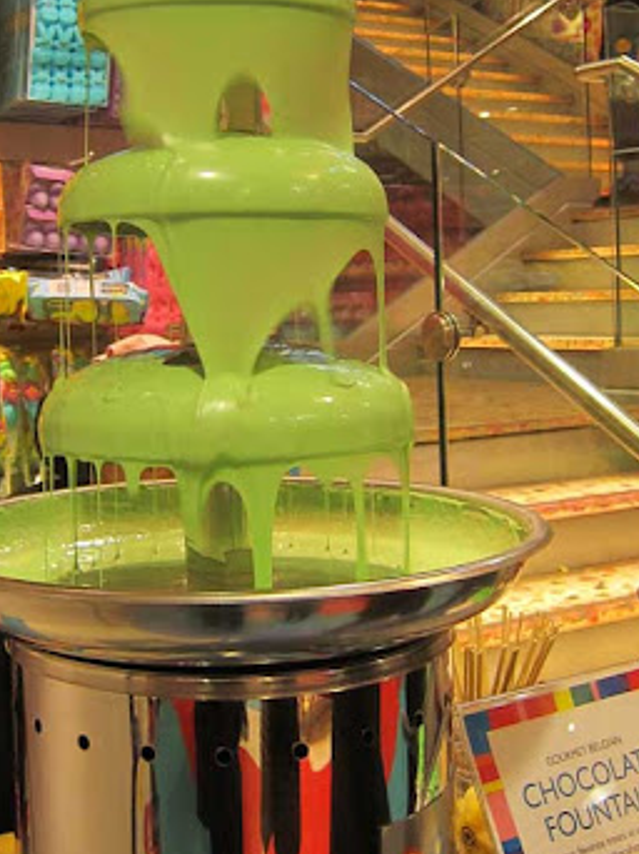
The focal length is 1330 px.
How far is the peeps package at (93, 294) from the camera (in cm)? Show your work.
Endpoints: (27, 298), (146, 298)
True size ≈ 25.3 cm
Apparent size = 146 − 27 = 119 px
Distance = focal length × true size ÷ apparent size = 1330 × 25.3 ÷ 119 = 282.8 cm
